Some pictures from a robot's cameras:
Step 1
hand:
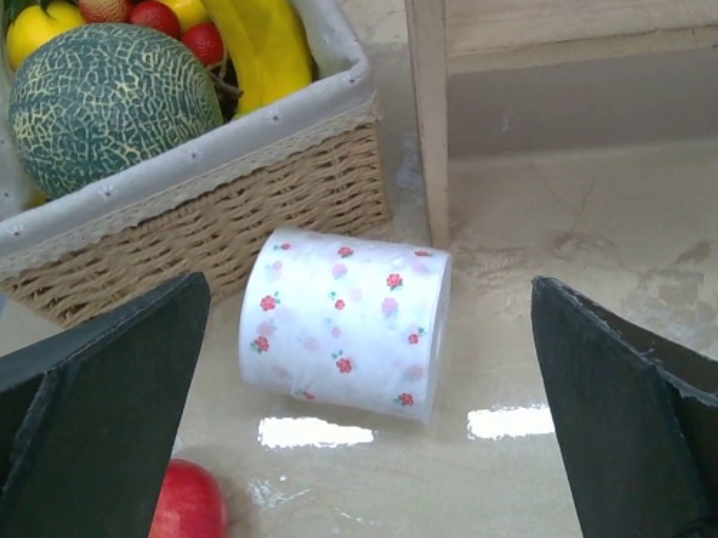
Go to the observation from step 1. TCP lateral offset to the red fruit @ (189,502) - Left 0.112m
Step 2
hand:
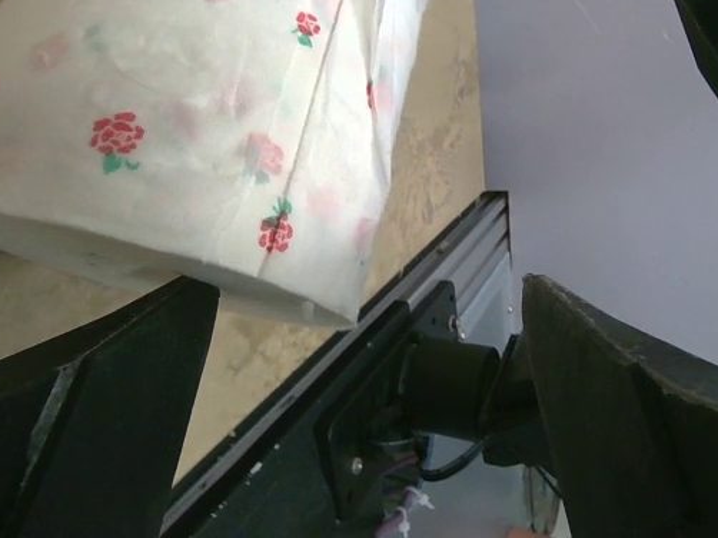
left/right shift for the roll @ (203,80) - Left 0.031m
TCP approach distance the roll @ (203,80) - 0.011m
